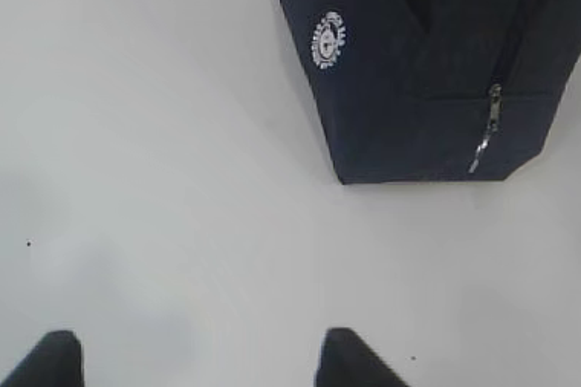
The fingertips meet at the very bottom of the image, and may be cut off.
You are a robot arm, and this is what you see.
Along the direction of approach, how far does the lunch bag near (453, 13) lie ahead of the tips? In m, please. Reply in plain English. Roughly 0.241m ahead of the tips.
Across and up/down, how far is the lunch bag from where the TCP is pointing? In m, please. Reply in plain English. I'd say 0.115m to the right and 0.023m up.
